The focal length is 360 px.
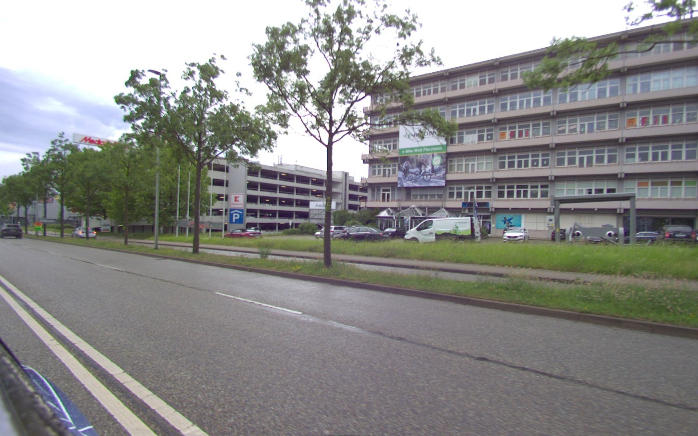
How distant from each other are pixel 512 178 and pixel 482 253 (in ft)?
128

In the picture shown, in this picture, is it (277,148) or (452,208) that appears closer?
(277,148)

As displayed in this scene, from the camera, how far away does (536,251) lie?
1638 cm

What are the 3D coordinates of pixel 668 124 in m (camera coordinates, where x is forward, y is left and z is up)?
(43.09, -38.64, 10.61)

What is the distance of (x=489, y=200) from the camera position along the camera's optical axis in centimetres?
5459

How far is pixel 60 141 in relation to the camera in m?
35.8

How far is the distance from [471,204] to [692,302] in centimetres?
5010

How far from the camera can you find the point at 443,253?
17808 millimetres

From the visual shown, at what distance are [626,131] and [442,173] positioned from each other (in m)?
23.2

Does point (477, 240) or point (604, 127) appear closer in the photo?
point (477, 240)

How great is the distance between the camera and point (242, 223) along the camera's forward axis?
2960 inches

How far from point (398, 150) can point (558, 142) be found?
76.8ft

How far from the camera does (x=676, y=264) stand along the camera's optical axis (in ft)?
40.1

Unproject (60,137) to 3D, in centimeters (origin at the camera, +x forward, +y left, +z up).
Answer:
(3568, 2780, 759)

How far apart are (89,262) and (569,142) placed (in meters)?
53.1

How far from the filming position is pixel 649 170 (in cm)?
4301

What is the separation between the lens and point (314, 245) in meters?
24.4

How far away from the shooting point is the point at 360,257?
20041mm

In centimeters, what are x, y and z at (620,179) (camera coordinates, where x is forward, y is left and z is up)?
(4544, -3468, 452)

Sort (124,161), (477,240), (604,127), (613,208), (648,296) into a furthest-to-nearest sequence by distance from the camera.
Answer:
1. (604,127)
2. (613,208)
3. (124,161)
4. (477,240)
5. (648,296)

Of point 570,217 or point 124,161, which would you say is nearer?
point 124,161

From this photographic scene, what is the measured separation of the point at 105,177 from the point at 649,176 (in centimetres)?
5577

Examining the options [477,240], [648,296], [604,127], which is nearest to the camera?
[648,296]
